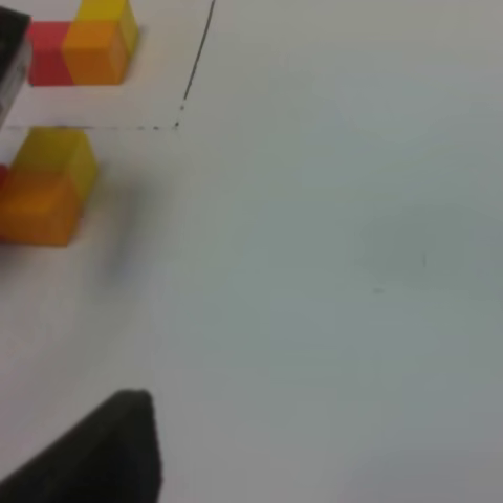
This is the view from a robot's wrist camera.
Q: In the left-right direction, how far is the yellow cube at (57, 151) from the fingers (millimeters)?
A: Around 203 mm to the left.
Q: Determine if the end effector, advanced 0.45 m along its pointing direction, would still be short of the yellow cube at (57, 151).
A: no
